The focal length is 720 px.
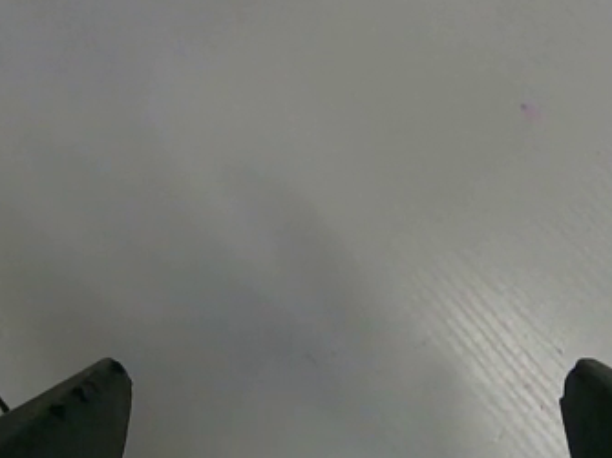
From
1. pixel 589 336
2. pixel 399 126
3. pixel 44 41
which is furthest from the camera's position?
pixel 44 41

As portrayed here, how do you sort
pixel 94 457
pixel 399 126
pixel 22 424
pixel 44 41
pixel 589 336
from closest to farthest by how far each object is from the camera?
pixel 22 424 < pixel 94 457 < pixel 589 336 < pixel 399 126 < pixel 44 41

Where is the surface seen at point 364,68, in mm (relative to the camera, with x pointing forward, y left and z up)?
(328, -27, 72)

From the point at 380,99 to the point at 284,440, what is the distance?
15.6 centimetres

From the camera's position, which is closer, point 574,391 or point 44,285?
point 574,391

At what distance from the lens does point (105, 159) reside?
13.22 inches

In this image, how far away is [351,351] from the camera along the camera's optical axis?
30.9 centimetres

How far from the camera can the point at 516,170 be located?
31.2 centimetres

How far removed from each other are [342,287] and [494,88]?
0.112 meters

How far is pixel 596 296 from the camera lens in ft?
0.983

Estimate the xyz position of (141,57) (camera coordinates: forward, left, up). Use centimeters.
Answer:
(34.1, 7.5, 7.9)

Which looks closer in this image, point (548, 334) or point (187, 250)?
point (548, 334)

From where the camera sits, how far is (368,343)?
1.012 ft

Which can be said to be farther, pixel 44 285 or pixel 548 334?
pixel 44 285

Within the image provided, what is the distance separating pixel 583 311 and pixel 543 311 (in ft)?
0.056

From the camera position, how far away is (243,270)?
0.320 m

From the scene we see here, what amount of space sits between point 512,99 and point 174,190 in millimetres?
157

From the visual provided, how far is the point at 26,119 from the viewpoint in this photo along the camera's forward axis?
1.127 ft

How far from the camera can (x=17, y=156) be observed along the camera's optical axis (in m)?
0.341

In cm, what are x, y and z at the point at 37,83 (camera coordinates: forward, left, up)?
(34.6, 12.4, 6.8)

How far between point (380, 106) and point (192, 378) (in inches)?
5.77

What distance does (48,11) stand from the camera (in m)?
0.350

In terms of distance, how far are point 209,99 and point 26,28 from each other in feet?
0.314
